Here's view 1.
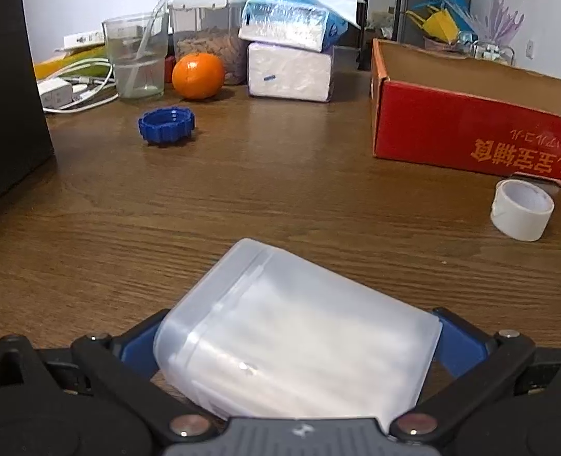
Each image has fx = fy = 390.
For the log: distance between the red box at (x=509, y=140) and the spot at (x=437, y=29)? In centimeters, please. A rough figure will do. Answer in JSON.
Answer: {"value_cm": 244}
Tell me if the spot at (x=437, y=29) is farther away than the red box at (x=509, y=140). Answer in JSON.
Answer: {"value": true}
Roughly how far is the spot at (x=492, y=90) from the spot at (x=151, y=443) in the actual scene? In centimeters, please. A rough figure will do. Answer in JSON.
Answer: {"value_cm": 56}
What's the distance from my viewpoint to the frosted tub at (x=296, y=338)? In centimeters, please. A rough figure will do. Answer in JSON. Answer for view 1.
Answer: {"value_cm": 11}
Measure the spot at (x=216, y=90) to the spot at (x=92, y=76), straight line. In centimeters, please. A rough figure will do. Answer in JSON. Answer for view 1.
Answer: {"value_cm": 24}
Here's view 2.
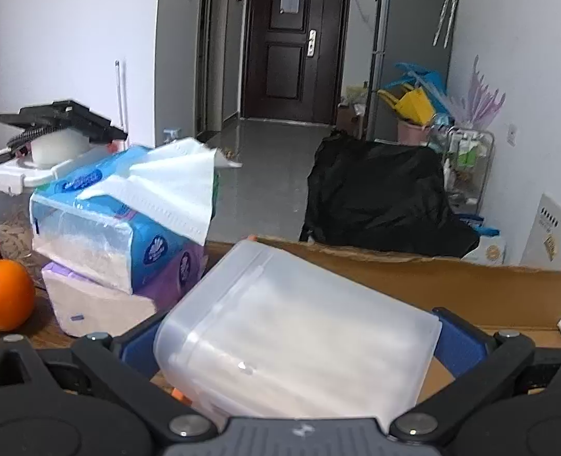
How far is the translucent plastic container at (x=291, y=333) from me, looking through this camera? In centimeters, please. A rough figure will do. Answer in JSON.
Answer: {"value_cm": 12}
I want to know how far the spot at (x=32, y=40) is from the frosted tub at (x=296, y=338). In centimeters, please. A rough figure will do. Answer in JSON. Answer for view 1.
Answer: {"value_cm": 367}
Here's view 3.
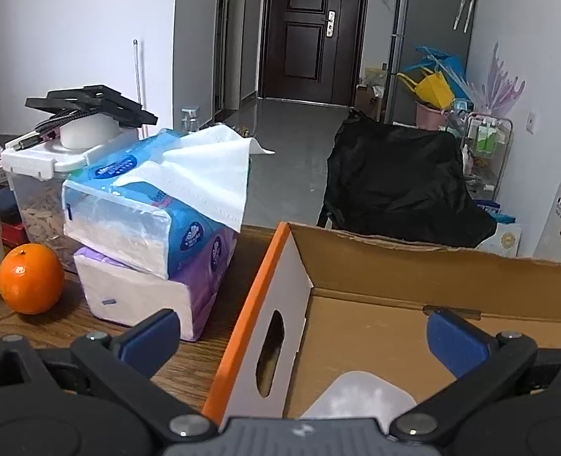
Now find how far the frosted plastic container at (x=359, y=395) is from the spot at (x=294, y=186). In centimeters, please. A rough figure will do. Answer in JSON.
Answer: {"value_cm": 229}
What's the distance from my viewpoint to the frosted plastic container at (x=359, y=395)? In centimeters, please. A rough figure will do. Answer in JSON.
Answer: {"value_cm": 16}
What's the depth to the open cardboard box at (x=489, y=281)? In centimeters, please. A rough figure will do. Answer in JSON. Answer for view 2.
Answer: {"value_cm": 30}
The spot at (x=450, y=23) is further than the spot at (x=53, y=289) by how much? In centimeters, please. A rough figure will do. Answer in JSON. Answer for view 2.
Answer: {"value_cm": 206}
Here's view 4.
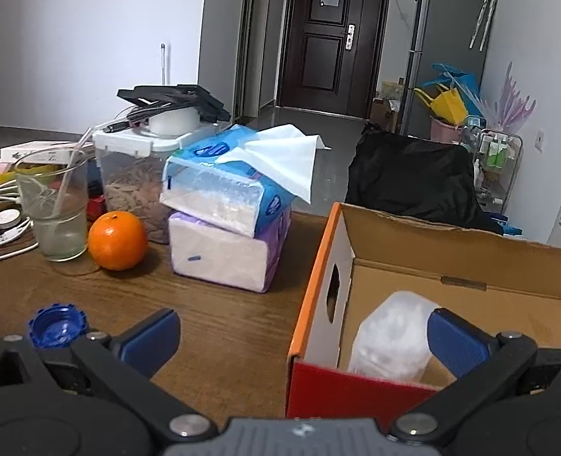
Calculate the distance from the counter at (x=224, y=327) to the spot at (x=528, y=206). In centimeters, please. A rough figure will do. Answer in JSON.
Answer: {"value_cm": 172}
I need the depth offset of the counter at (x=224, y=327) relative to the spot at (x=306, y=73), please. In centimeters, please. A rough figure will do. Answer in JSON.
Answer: {"value_cm": -407}
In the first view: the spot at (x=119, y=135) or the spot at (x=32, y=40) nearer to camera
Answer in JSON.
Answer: {"value": "spot at (x=119, y=135)"}
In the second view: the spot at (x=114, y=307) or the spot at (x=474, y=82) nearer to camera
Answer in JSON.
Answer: {"value": "spot at (x=114, y=307)"}
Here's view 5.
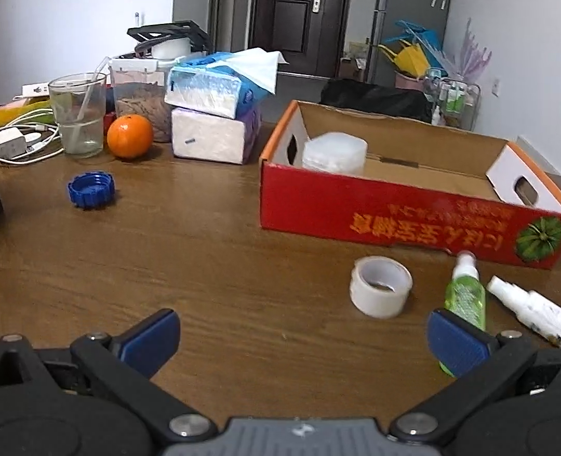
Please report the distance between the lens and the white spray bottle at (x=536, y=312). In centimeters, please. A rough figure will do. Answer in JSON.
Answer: {"value_cm": 27}
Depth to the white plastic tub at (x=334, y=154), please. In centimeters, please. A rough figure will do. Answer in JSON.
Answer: {"value_cm": 35}
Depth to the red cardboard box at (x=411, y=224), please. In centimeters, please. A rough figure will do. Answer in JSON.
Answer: {"value_cm": 35}
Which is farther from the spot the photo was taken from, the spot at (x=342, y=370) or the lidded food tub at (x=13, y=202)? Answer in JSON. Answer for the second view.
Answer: {"value": "lidded food tub at (x=13, y=202)"}
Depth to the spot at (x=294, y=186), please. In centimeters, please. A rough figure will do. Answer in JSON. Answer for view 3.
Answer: {"value_cm": 242}
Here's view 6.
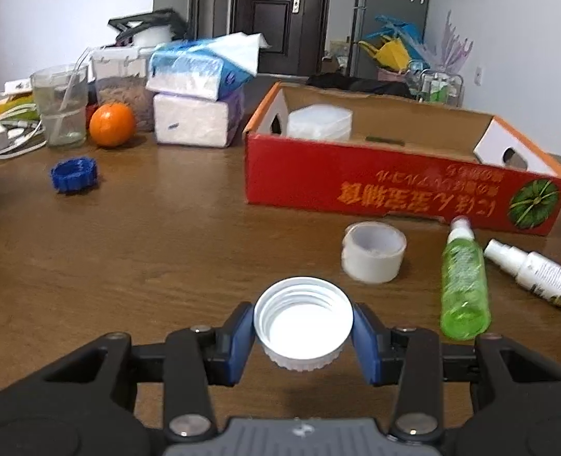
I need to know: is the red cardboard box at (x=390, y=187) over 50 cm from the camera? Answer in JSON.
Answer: {"value": false}
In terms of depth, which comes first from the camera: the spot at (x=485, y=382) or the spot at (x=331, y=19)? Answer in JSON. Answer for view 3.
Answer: {"value": "spot at (x=485, y=382)"}
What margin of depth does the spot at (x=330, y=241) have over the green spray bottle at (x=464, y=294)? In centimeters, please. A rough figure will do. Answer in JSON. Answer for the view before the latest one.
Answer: {"value_cm": 10}
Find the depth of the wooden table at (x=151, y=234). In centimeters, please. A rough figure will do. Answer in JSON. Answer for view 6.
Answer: {"value_cm": 32}
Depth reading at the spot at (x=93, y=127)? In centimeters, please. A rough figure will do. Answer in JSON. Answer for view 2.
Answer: {"value_cm": 31}
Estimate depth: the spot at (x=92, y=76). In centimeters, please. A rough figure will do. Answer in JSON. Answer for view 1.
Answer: {"value_cm": 53}
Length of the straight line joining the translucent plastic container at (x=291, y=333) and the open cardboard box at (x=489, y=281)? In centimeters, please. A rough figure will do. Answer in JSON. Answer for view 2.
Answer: {"value_cm": 25}
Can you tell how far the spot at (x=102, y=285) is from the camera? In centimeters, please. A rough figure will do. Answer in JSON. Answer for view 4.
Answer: {"value_cm": 36}
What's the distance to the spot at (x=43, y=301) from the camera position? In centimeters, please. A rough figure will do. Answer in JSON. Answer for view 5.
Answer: {"value_cm": 27}
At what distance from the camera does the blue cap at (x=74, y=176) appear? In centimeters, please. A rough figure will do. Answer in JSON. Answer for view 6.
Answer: {"value_cm": 36}
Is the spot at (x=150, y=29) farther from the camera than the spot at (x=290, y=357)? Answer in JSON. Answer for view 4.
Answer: {"value": true}
